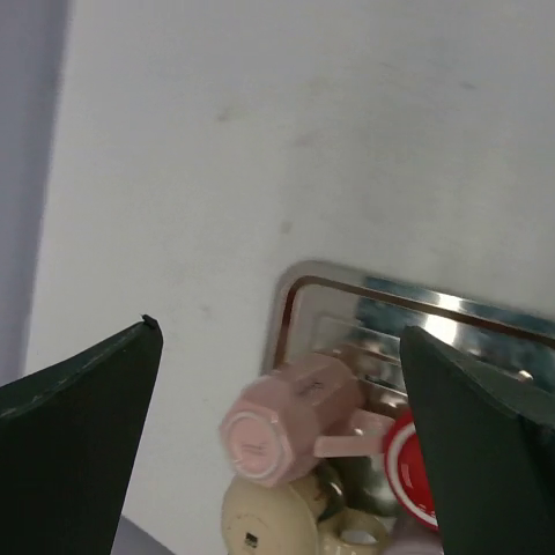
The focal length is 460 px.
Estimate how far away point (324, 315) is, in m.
0.40
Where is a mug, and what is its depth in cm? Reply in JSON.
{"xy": [297, 416], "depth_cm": 31.5}
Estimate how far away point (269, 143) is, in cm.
42.1
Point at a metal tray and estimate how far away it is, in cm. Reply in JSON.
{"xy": [331, 306], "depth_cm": 39.9}
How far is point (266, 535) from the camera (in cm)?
34.1
